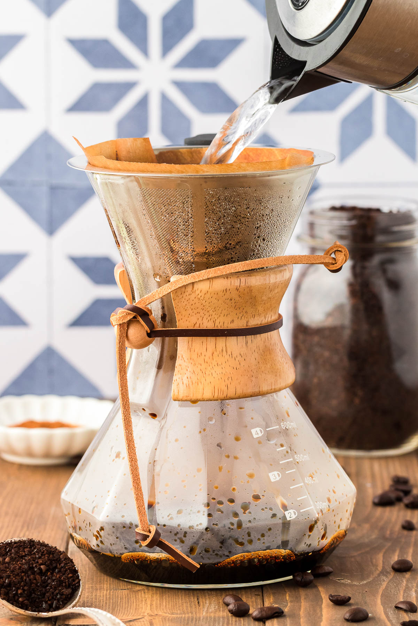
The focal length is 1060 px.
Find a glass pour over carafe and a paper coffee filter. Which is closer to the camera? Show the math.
Glass pour over carafe: pixel (206, 445), depth ≈ 49.4 cm
Paper coffee filter: pixel (188, 158), depth ≈ 55.5 cm
Comparison: 49.4 < 55.5
Closer: glass pour over carafe
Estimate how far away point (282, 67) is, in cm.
50.3
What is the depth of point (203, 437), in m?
0.495
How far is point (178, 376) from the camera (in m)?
0.494
